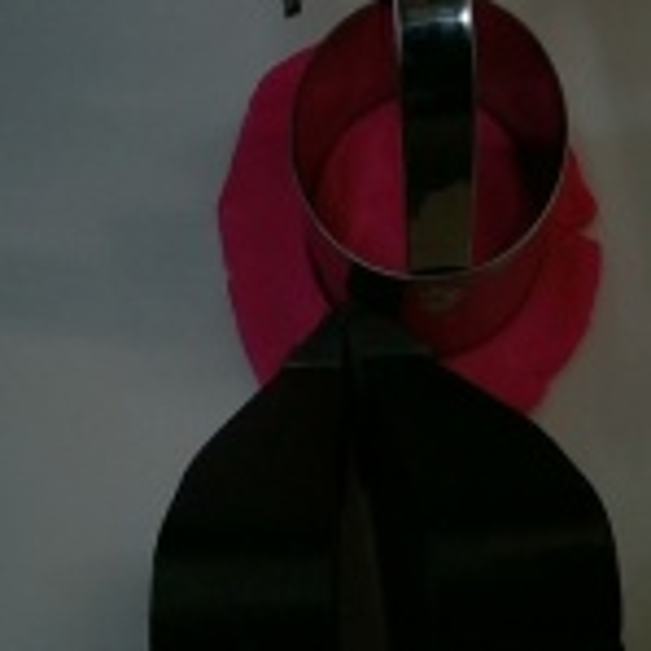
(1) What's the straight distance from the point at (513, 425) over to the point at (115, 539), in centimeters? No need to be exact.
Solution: 10 cm
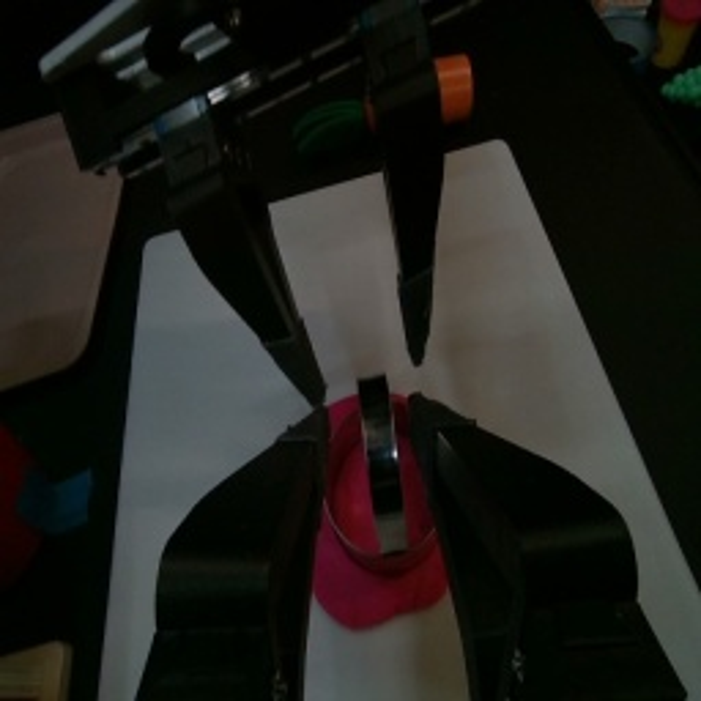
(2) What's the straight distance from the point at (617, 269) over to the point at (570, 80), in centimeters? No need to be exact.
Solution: 14 cm
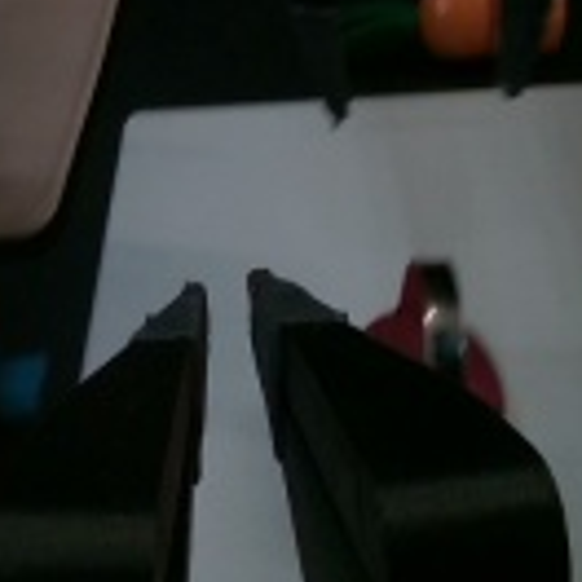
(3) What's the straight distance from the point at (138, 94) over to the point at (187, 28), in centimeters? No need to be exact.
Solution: 5 cm
